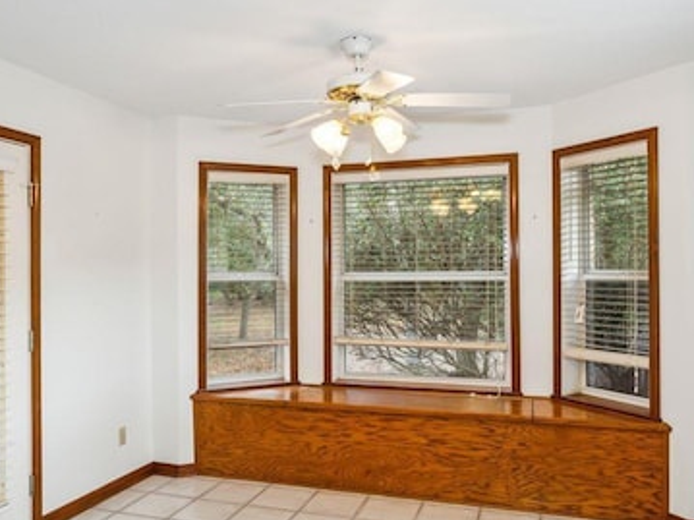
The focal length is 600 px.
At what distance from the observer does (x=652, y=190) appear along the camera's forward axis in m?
3.27

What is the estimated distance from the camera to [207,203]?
160 inches

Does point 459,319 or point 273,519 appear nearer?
point 273,519

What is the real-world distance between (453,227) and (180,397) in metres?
2.14

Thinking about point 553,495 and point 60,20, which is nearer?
point 60,20

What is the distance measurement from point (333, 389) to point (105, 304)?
1.60m

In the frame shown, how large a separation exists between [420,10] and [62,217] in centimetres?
220

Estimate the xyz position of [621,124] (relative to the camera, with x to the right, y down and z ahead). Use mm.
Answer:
(1516, -748, 3423)

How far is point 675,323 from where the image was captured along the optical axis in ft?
10.5

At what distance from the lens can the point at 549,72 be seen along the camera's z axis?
320 cm

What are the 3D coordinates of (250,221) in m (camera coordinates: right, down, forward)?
(-0.69, -0.27, 4.24)

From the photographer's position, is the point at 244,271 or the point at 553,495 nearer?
the point at 553,495

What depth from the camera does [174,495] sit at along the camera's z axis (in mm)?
3630

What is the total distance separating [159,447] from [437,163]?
2.67 metres

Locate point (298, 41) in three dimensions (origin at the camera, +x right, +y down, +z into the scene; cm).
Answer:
(-22, -97, 270)

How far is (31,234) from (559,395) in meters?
3.18

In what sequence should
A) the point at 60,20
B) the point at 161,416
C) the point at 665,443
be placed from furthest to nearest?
the point at 161,416 > the point at 665,443 > the point at 60,20

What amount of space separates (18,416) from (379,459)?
202 centimetres

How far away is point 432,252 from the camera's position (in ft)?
13.6

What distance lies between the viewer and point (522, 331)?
3890mm

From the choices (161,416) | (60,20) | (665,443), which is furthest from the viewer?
(161,416)

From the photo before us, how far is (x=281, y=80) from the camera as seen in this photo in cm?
325

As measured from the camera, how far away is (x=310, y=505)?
3513 millimetres
